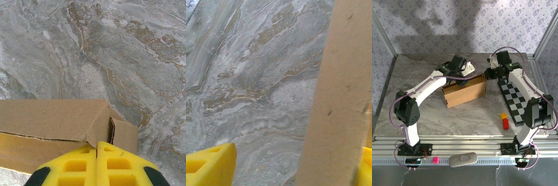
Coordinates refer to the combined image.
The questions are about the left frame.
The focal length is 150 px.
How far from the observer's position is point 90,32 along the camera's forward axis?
31.9cm

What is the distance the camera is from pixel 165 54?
255 mm

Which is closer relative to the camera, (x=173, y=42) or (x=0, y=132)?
(x=0, y=132)

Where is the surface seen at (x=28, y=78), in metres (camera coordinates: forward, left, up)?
(0.367, 0.156, 0.036)

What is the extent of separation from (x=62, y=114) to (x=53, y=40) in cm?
29.1

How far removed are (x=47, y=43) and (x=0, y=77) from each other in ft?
0.540

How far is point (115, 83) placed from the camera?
0.925 ft

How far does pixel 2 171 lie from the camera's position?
0.356m

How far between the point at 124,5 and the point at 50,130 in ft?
0.973

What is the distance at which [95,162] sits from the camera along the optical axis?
0.067 m

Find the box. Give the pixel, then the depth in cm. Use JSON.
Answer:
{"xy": [40, 116], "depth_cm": 11.3}

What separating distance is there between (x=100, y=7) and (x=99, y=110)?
28.9cm

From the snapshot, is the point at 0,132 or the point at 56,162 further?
the point at 0,132

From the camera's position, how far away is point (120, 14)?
29.9cm

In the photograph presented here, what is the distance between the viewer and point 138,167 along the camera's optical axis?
0.206 feet

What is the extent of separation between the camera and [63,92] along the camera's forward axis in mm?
322

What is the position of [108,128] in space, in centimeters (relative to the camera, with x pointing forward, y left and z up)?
(11.6, -1.2, -2.7)

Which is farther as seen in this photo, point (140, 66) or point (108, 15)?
point (108, 15)
